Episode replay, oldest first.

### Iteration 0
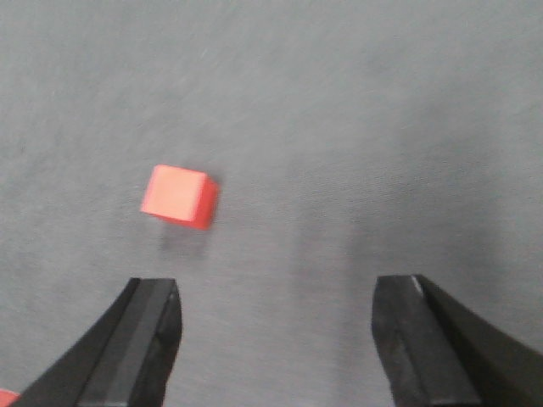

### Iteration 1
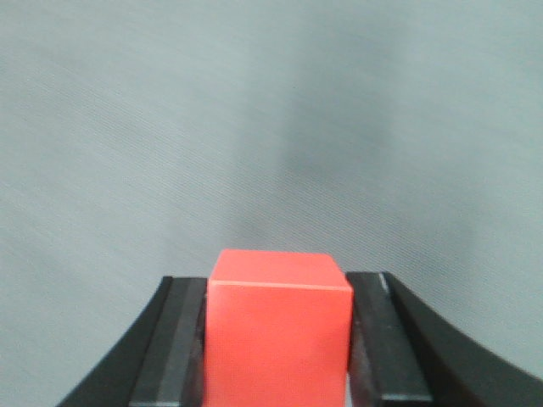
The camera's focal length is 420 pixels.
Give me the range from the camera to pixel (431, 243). about 24.8 centimeters
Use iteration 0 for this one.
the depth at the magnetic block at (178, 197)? about 28.3 centimeters
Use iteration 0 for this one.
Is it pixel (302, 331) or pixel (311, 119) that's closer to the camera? pixel (302, 331)
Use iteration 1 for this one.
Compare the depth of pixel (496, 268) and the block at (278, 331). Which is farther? pixel (496, 268)
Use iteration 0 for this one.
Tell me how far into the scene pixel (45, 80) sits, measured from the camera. about 37.6 centimeters
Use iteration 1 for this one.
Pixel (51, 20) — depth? about 24.6 centimeters
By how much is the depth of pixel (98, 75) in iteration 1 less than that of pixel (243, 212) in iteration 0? 6.6 centimeters
